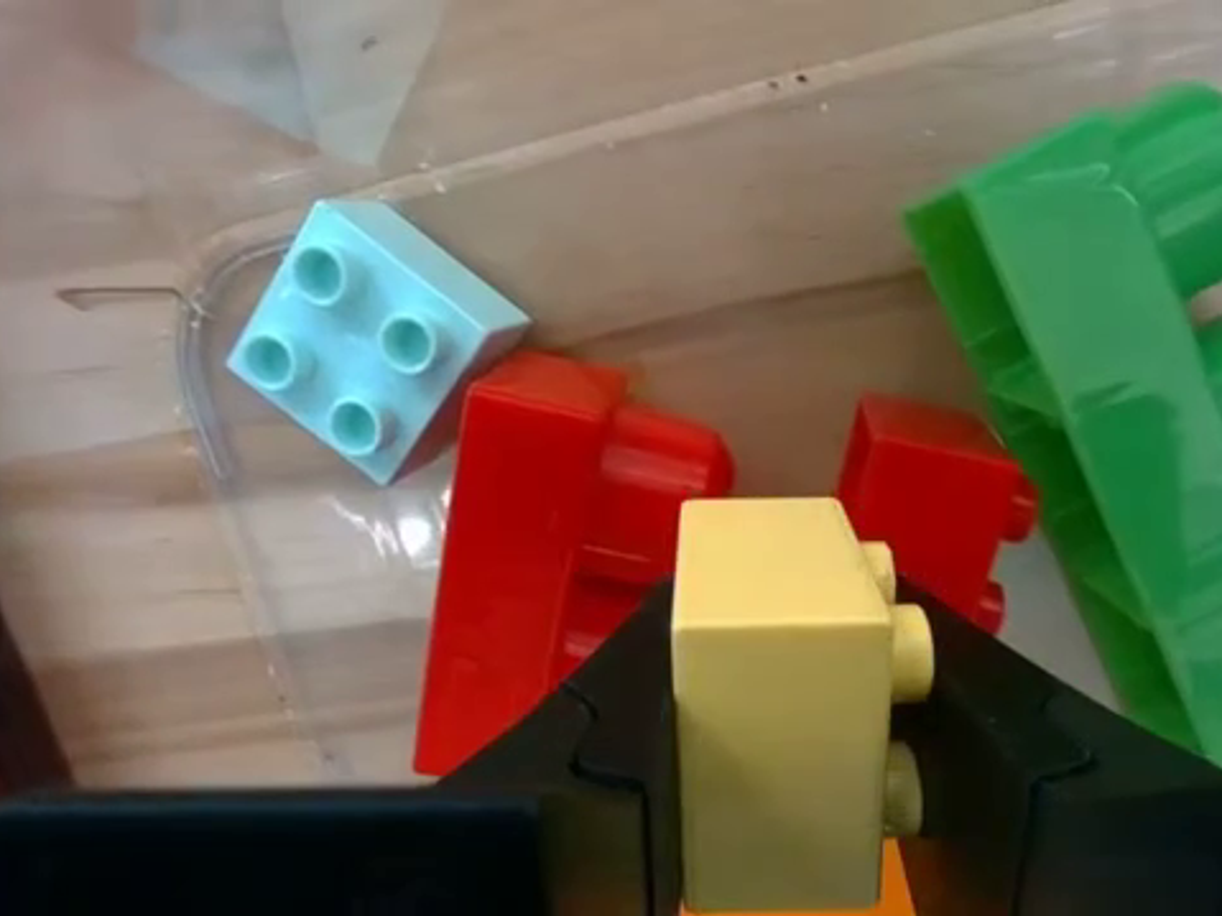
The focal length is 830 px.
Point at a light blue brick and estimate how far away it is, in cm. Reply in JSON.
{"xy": [371, 332], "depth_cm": 12.4}
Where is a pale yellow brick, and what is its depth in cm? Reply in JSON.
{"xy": [774, 677], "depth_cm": 7.3}
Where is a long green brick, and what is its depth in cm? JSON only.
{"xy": [1174, 422], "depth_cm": 10.2}
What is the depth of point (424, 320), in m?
0.120
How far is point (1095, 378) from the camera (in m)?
0.102
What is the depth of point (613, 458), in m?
0.119
